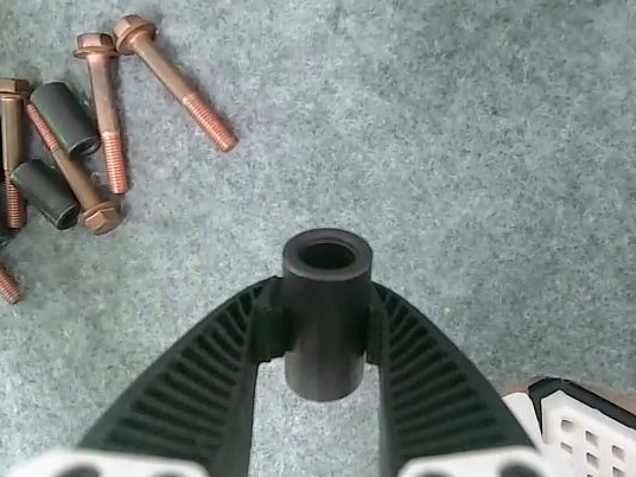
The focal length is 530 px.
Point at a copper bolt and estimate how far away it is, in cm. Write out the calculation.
Pixel: (134, 31)
Edges: (118, 21), (237, 139)
Size in pixels = sqrt((237 - 118)^2 + (139 - 21)^2) = 168 px
True size ≈ 7.3 cm
Distance = focal length * true size / size in pixels = 530 * 7.3 / 168 = 23.0 cm
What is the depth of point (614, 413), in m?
0.22
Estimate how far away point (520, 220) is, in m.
0.23
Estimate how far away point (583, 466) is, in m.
0.22
